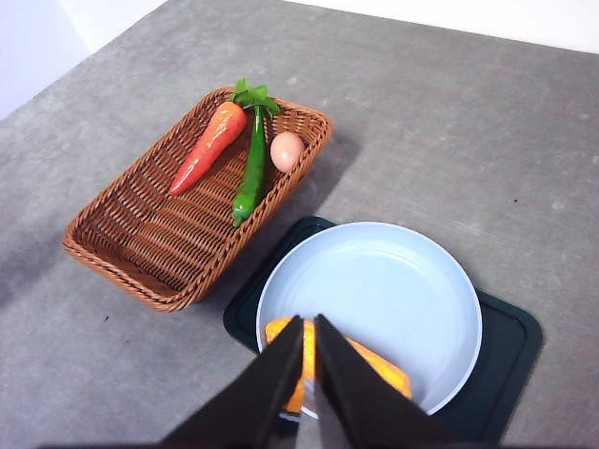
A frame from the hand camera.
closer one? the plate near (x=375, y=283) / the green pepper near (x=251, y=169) Closer: the plate
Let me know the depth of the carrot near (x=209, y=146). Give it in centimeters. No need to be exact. Somewhere near 54 centimeters.
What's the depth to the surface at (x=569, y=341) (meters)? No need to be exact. 0.37 meters, roughly.
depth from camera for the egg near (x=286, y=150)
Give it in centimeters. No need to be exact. The camera is 51 centimeters from the egg near (x=286, y=150).
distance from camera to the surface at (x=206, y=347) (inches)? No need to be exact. Depth: 17 inches.
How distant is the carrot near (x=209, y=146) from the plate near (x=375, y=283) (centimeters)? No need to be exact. Roughly 27 centimeters in a straight line.
